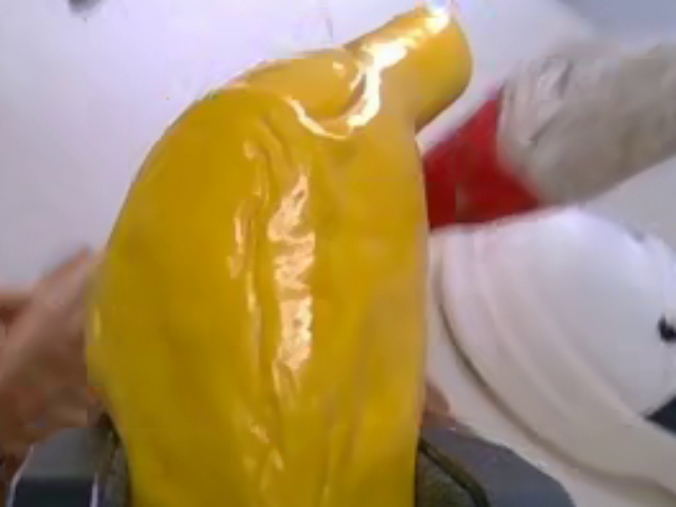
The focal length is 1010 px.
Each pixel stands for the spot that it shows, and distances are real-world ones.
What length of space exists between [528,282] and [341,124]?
31.6 centimetres

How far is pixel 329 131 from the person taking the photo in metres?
0.093

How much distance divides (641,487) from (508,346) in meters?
0.103

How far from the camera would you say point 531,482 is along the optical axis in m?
0.078

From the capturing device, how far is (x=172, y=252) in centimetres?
8.3

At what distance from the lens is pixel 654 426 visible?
17.26 inches

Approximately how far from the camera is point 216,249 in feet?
0.270

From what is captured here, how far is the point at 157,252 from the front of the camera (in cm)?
8.4

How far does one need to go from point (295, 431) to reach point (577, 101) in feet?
0.299

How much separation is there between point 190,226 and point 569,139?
85 millimetres

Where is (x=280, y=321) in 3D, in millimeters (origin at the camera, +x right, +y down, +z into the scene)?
(-5, 5, 80)

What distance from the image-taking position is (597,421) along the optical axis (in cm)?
42.9

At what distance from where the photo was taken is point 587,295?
0.400 metres

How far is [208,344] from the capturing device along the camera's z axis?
79 mm

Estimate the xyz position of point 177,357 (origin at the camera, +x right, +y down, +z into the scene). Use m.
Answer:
(-0.013, 0.008, 0.080)

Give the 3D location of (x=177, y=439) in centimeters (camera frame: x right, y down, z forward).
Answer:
(-1.2, 1.4, 7.8)
